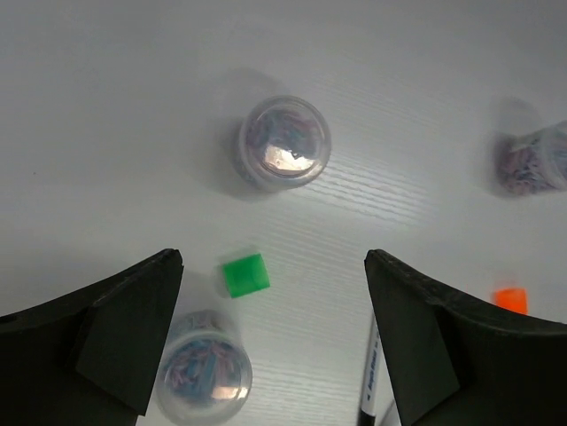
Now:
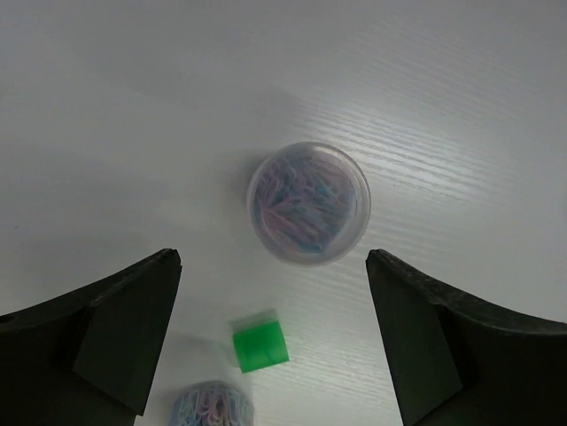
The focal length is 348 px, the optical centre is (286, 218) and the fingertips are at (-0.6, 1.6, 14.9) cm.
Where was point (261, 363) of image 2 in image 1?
[248, 289]
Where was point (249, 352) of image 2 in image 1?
[237, 280]
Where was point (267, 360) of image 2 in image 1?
[253, 286]
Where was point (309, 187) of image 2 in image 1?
[286, 131]
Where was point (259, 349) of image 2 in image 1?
[245, 277]
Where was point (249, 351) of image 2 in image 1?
[237, 280]
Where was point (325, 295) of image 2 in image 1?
[298, 235]
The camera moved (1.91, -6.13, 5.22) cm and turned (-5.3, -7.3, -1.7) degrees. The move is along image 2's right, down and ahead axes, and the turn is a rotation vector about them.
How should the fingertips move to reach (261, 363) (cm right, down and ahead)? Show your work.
In image 1: (248, 289)
Lens distortion: small
With the camera's turn undone = (248, 289) rotated by (5.3, 7.3, 1.7) degrees = (291, 255)
Disparity in y = 255 - 363 = -108 px
Pixels from centre = 255 - 218 = 37 px
Depth = (focal length * move down - pixels from centre * move ahead) / disparity = (348 * (-6.13) - 37 * 5.22) / (-108) = (-2133.24 - 193.14) / (-108) = -2326.38 / (-108) = 21.5 cm
Right of the camera = (x - centre x) * depth / focal length = (261 - 286) * 21.5 / 348 = -1.5 cm
Down from the camera = (y - centre y) * depth / focal length = (363 - 218) * 21.5 / 348 = 9.0 cm
Offset = (right, down, depth) - fingertips = (-1.5, 9.0, 21.5) - (-0.6, 1.6, 14.9) = (-0.9, 7.4, 6.6) cm
Between the fingers? no
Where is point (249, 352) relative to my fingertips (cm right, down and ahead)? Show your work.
In image 1: (237, 280)
Lens distortion: small
With the camera's turn undone = (237, 280) rotated by (5.3, 7.3, 1.7) degrees = (281, 246)
Disparity in y = 246 - 352 = -106 px
Pixels from centre = 246 - 218 = 28 px
Depth = (focal length * move down - pixels from centre * move ahead) / disparity = (348 * (-6.13) - 28 * 5.22) / (-106) = (-2133.24 - 146.16) / (-106) = -2279.4 / (-106) = 21.5 cm
Right of the camera = (x - centre x) * depth / focal length = (249 - 286) * 21.5 / 348 = -2.3 cm
Down from the camera = (y - centre y) * depth / focal length = (352 - 218) * 21.5 / 348 = 8.3 cm
Offset = (right, down, depth) - fingertips = (-2.3, 8.3, 21.5) - (-0.6, 1.6, 14.9) = (-1.7, 6.7, 6.6) cm
Between the fingers? no
